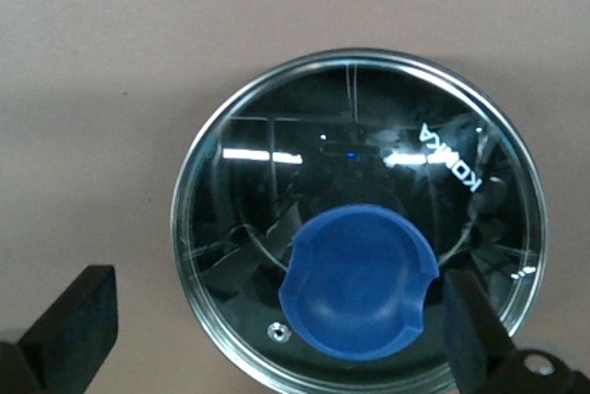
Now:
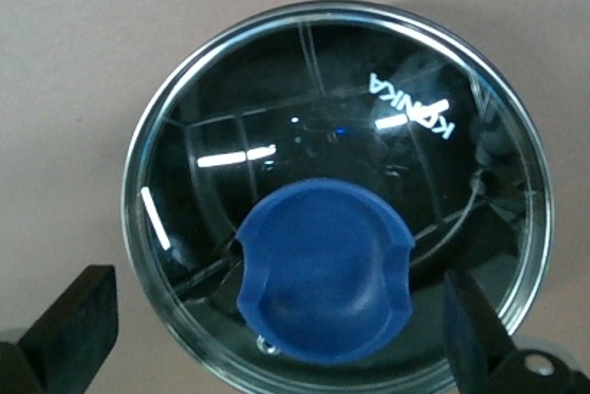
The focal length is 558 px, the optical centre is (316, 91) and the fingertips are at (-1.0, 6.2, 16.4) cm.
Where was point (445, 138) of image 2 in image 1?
[468, 189]
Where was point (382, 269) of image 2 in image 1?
[404, 289]
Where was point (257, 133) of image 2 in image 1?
[284, 138]
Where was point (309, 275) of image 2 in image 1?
[341, 283]
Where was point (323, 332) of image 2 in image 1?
[344, 333]
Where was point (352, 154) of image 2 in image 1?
[379, 182]
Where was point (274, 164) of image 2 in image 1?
[299, 173]
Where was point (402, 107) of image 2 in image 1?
[439, 154]
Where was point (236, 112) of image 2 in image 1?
[269, 116]
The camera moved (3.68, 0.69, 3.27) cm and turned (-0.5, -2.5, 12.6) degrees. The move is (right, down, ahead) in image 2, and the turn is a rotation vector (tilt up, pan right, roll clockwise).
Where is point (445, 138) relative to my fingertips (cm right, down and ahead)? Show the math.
In image 1: (468, 189)
Lens distortion: small
With the camera's turn undone = (468, 189) rotated by (0.5, 2.5, -12.6) degrees = (512, 147)
Disparity in x = 512 - 445 = 67 px
Pixels from centre = 512 - 316 = 196 px
Depth = (focal length · move right - pixels from centre · move ahead) / disparity = (558 · 3.68 - 196 · 3.27) / 67 = (2053.44 - 640.92) / 67 = 1412.52 / 67 = 21.1 cm
Right of the camera = (x - centre x) · depth / focal length = (445 - 316) · 21.1 / 558 = 4.9 cm
Down from the camera = (y - centre y) · depth / focal length = (138 - 91) · 21.1 / 558 = 1.8 cm
From the fingertips = (right, down, depth) - fingertips = (4.9, 1.8, 21.1) - (-1.0, 6.2, 16.4) = (5.9, -4.4, 4.7) cm
Between the fingers? no
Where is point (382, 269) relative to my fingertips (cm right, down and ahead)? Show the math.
In image 1: (404, 289)
Lens distortion: small
With the camera's turn undone = (404, 289) rotated by (0.5, 2.5, -12.6) degrees = (470, 259)
Disparity in x = 470 - 382 = 88 px
Pixels from centre = 470 - 316 = 154 px
Depth = (focal length · move right - pixels from centre · move ahead) / disparity = (558 · 3.68 - 154 · 3.27) / 88 = (2053.44 - 503.58) / 88 = 1549.86 / 88 = 17.6 cm
Right of the camera = (x - centre x) · depth / focal length = (382 - 316) · 17.6 / 558 = 2.1 cm
Down from the camera = (y - centre y) · depth / focal length = (269 - 91) · 17.6 / 558 = 5.6 cm
From the fingertips = (right, down, depth) - fingertips = (2.1, 5.6, 17.6) - (-1.0, 6.2, 16.4) = (3.1, -0.6, 1.2) cm
Between the fingers? maybe
